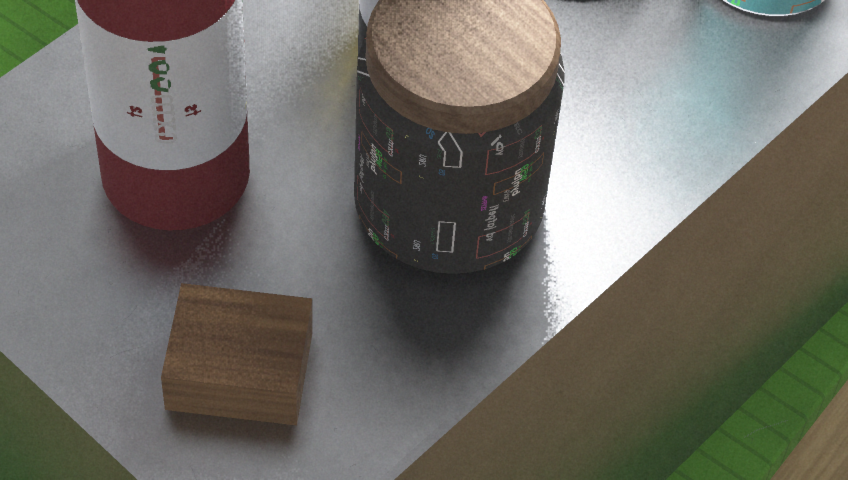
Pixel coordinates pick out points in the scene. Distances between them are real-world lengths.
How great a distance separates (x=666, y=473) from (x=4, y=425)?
384mm

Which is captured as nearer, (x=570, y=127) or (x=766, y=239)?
(x=570, y=127)

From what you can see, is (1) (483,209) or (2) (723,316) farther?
(2) (723,316)

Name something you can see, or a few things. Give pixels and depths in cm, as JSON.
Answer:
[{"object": "block", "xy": [237, 354], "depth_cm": 75.8}]

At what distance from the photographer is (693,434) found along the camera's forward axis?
1073mm

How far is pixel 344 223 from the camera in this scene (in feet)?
2.70

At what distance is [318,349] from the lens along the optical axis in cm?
78.9

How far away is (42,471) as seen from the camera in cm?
84.4

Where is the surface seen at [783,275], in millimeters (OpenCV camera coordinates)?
(176, 17, 1010)

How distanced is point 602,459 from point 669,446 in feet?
0.31

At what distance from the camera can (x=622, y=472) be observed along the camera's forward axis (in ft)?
3.31

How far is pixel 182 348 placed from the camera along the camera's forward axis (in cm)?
75.8

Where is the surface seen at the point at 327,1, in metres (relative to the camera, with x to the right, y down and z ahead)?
(-0.042, -0.103, 0.889)

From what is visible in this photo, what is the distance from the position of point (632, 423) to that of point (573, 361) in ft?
0.46

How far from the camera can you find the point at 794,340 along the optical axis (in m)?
1.12

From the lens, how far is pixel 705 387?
40.55 inches

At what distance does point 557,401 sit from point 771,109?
152mm
